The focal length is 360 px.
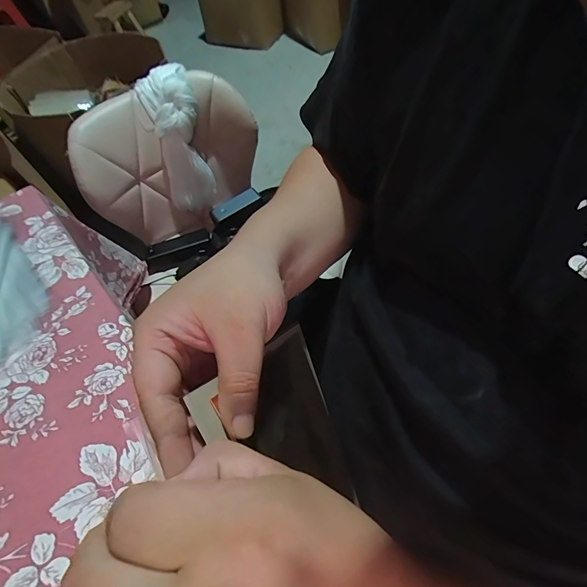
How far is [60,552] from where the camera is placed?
27.3cm

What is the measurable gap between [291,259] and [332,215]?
9.3 centimetres

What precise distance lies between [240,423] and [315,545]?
83 mm

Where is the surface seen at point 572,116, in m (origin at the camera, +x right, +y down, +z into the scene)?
(0.130, -0.083, 0.170)

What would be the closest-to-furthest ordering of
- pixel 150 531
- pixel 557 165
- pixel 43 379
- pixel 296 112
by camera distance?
pixel 150 531 → pixel 557 165 → pixel 43 379 → pixel 296 112

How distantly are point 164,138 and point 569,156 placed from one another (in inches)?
30.58

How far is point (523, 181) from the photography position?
190mm

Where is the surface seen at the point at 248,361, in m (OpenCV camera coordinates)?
(-0.025, 0.038, 0.204)

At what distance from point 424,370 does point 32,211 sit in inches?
20.48

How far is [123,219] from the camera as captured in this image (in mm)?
817

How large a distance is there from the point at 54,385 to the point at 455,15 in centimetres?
42.6

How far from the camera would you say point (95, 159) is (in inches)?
29.04

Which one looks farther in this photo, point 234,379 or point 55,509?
point 55,509

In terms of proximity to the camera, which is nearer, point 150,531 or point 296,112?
point 150,531

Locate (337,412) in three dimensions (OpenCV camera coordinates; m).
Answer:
(0.039, 0.108, 0.329)

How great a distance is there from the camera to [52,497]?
294 millimetres

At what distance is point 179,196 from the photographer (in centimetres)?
84.9

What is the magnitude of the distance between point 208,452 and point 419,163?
0.212 metres

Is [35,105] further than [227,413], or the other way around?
[35,105]

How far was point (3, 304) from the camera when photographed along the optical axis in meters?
0.394

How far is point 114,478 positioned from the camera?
0.298 metres

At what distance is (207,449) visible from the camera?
0.600 feet

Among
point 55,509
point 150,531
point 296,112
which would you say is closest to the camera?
point 150,531
